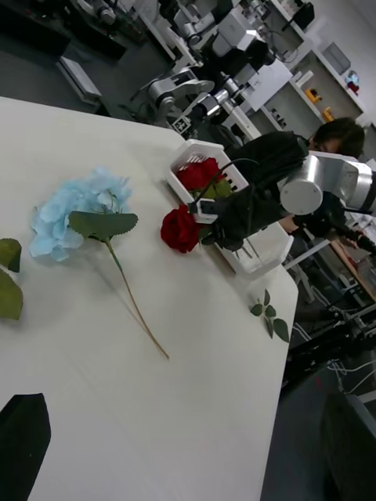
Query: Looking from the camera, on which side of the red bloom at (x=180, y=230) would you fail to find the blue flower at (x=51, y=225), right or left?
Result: Right.
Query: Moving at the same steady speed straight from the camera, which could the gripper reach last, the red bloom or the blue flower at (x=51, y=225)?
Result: The red bloom.
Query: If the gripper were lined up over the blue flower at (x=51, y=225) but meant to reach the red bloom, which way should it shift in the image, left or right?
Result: Right.
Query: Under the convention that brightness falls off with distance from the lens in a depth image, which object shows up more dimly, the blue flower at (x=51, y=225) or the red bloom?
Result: The red bloom.
